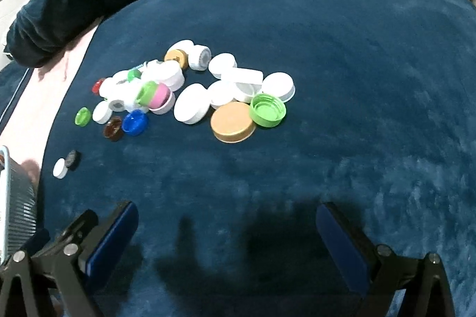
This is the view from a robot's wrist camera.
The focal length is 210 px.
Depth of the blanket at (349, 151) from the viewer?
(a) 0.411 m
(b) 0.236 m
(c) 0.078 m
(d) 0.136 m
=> d
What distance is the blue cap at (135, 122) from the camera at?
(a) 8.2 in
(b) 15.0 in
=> a
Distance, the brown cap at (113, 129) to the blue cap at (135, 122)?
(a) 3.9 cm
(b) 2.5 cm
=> a
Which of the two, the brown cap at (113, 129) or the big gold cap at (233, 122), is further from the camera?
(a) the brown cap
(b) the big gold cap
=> a
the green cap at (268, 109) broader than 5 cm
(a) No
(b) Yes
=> a
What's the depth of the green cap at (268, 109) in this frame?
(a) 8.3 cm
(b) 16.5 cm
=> b
